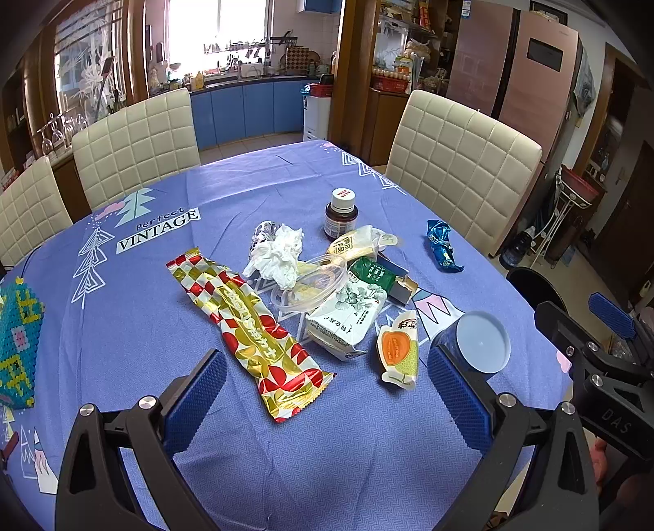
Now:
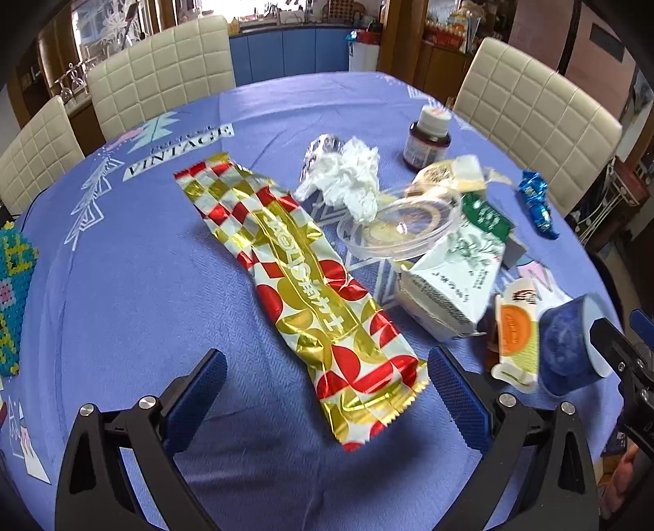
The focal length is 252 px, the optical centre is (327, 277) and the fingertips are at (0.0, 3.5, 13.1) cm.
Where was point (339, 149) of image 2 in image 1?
[274, 233]
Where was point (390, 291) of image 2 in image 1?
[307, 330]
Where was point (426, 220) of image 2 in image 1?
[326, 283]
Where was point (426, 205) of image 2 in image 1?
[329, 271]
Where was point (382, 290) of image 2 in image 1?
[303, 330]
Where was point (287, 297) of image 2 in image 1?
[241, 338]
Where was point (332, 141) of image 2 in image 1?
[270, 226]
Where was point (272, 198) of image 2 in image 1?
[228, 278]
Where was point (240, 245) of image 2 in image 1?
[211, 309]
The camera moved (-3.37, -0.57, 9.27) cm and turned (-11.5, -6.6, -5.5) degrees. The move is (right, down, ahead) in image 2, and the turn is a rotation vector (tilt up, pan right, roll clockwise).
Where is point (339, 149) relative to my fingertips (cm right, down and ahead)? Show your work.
In image 1: (274, 233)
Lens distortion: too large to triangulate
Estimated depth ≈ 19.7 cm
Right of the camera ≈ 1.0 cm
Down from the camera ≈ -11.1 cm
Offset = (right, down, depth) - fingertips = (1.0, -11.1, 19.7) - (0.0, 3.5, 13.1) = (1.0, -14.6, 6.6) cm
Between the fingers? no
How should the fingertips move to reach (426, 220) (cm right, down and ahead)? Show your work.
In image 1: (326, 283)
Lens distortion: too large to triangulate
Estimated depth ≈ 14.5 cm
Right of the camera ≈ 6.2 cm
Down from the camera ≈ -3.6 cm
Offset = (right, down, depth) - fingertips = (6.2, -3.6, 14.5) - (0.0, 3.5, 13.1) = (6.2, -7.1, 1.4) cm
Between the fingers? no
